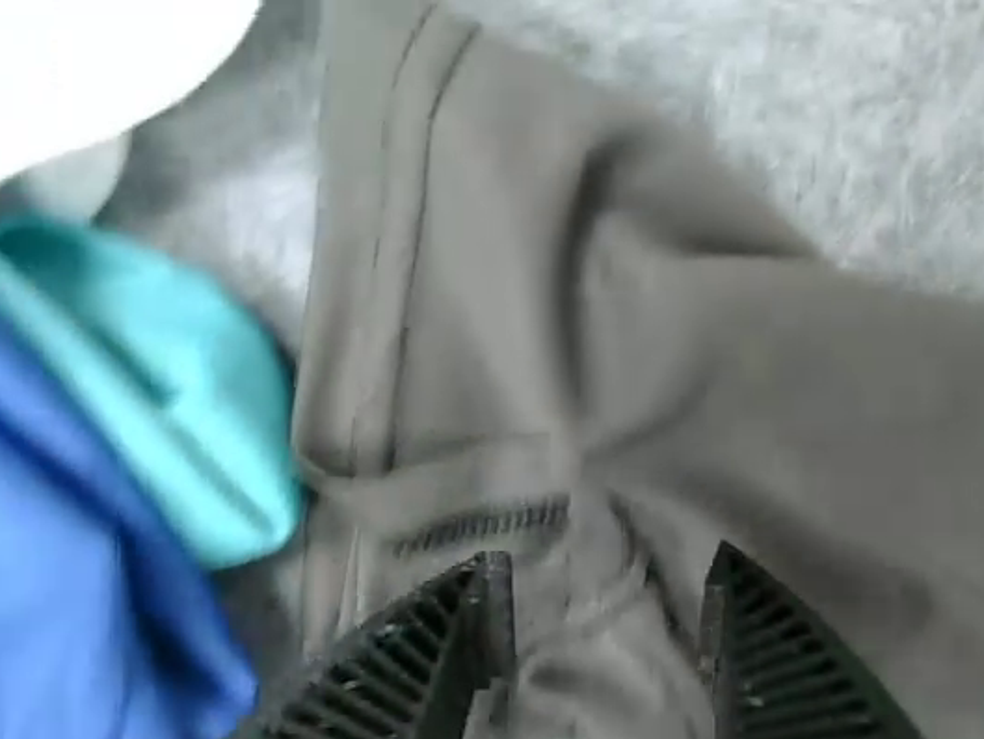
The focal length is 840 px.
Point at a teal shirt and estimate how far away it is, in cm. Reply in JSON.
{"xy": [162, 403], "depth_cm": 13.4}
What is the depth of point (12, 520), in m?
0.12
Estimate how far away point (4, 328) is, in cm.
11.9
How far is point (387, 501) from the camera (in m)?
0.15
